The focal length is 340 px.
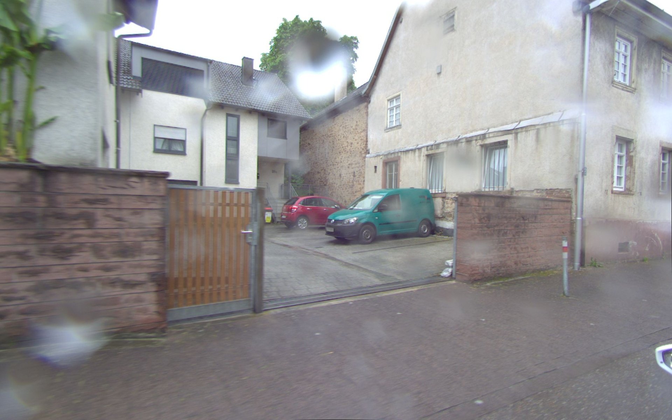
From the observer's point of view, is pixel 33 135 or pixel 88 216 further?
pixel 33 135

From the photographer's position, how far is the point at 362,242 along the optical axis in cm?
1106

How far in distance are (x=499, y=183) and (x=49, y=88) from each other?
36.2 ft

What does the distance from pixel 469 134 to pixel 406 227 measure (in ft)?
12.4

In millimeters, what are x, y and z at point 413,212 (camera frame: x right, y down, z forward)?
(2691, -7, 12402)

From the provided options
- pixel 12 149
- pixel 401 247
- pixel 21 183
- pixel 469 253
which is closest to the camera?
pixel 21 183

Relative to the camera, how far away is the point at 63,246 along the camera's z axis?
3201 mm

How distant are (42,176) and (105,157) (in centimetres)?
471

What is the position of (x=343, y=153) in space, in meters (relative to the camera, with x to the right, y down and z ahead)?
(0.26, -3.28, 20.07)

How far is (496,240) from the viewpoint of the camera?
7.21 m

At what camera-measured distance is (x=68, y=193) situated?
3225 mm

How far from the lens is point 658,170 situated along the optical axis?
39.0 feet

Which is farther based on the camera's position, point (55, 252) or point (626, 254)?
point (626, 254)

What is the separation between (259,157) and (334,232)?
36.3 ft

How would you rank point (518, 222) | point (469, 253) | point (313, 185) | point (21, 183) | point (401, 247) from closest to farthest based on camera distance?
point (21, 183), point (469, 253), point (518, 222), point (401, 247), point (313, 185)

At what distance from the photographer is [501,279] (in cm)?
689

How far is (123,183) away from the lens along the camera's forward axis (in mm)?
16146

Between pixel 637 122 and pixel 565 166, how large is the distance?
3.85 meters

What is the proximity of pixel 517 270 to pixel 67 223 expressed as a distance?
7.94 metres

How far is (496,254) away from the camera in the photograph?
282 inches

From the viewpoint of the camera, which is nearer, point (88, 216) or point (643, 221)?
point (88, 216)

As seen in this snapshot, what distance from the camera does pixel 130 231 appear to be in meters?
3.50

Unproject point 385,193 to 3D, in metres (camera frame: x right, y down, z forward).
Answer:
(1.61, -0.64, 11.85)
